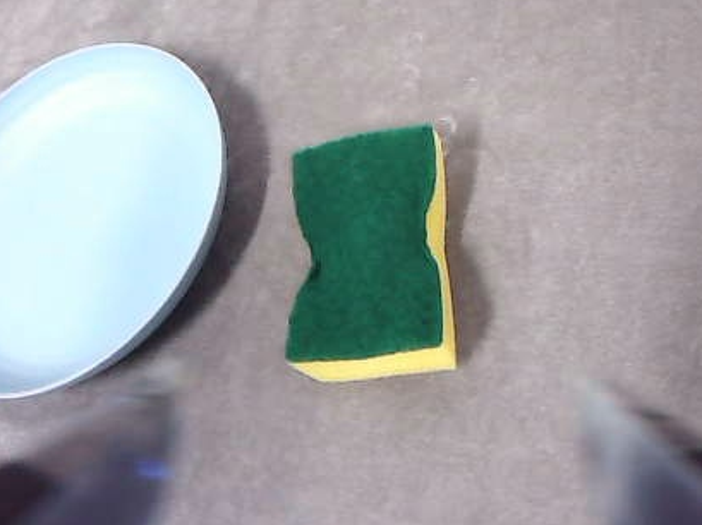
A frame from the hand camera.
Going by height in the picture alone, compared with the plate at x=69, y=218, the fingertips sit lower.
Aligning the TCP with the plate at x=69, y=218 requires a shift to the left.
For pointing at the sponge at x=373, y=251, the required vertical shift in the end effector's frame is down.
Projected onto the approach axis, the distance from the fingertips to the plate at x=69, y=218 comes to 28.1 cm.
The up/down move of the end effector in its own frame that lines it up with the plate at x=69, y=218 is 6.9 cm down.
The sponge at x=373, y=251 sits 31.1 cm from the camera.
